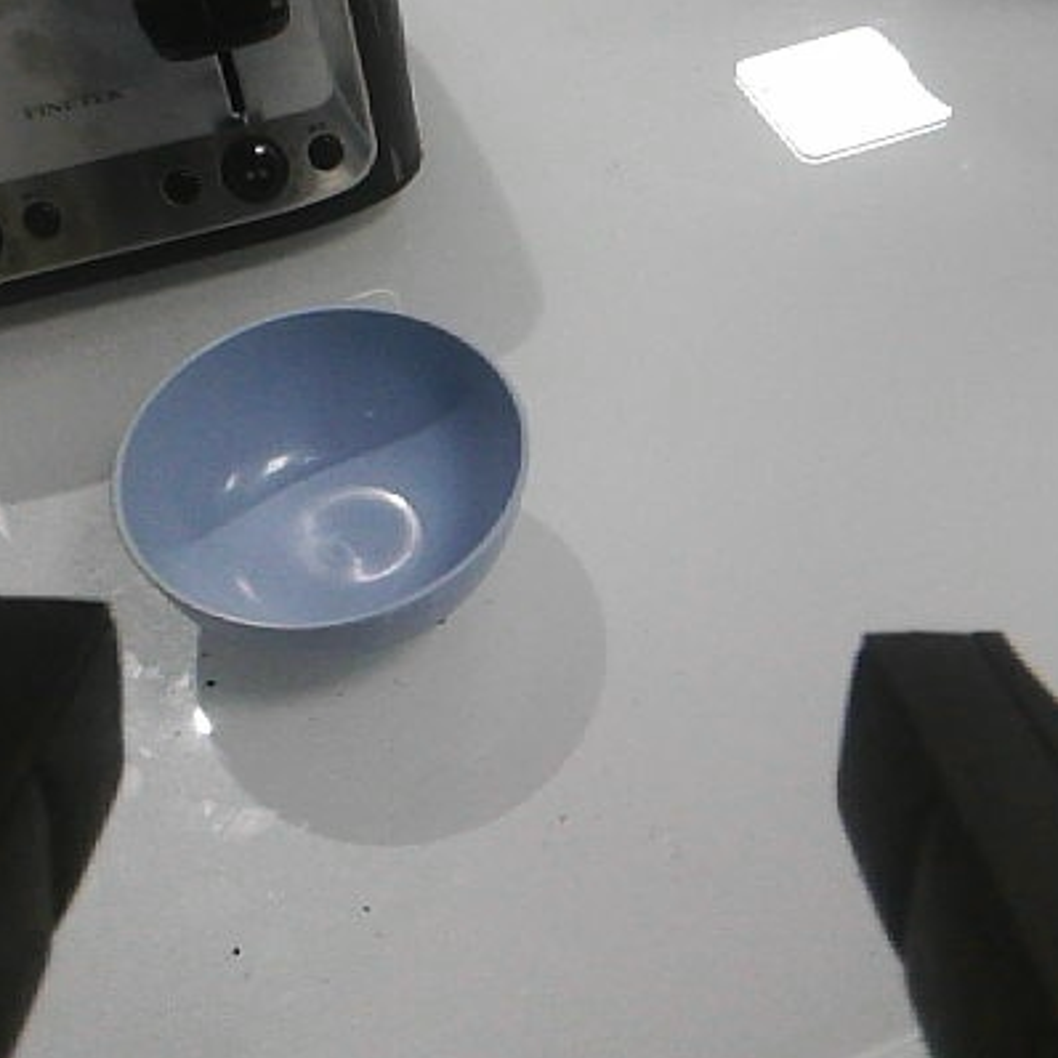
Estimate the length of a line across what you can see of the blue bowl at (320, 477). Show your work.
Actual size ≈ 13.2 cm
Opposite edges: (119, 454), (519, 493)
Size in the image = √((519 - 119)² + (493 - 454)²) = 402 px
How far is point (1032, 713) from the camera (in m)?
0.097
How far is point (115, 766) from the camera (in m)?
0.112
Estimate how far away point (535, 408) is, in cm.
50.3
